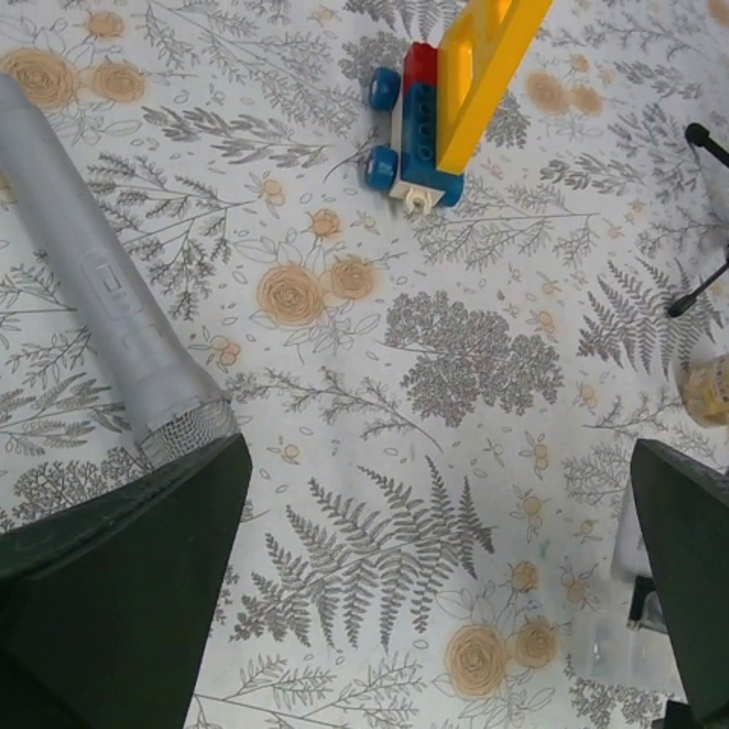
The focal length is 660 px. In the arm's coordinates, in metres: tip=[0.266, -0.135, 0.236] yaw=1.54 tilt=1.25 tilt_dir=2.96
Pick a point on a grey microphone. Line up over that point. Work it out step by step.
Grey microphone: pixel (172, 395)
Going straight down, the gripper lands at: (260, 537)
Error right in the picture ≈ -0.054 m
Error up in the picture ≈ 0.058 m
Picture right, in the arm's axes = (cos(yaw), sin(yaw)) = (cos(1.54), sin(1.54)) = (0.031, 1.000)
Picture up, in the arm's axes = (-sin(yaw), cos(yaw)) = (-1.000, 0.031)
Move = error right * picture right + error up * picture up = -0.054 * (0.031, 1.000) + 0.058 * (-1.000, 0.031) = (-0.060, -0.052) m
New position = tip + move = (0.266, -0.135) + (-0.060, -0.052) = (0.206, -0.187) m
Length of the move = sqrt((-0.060)^2 + (-0.052)^2) = 0.079 m
Already lined up (within 0.02 m)? 0.079 >= 0.02, so no
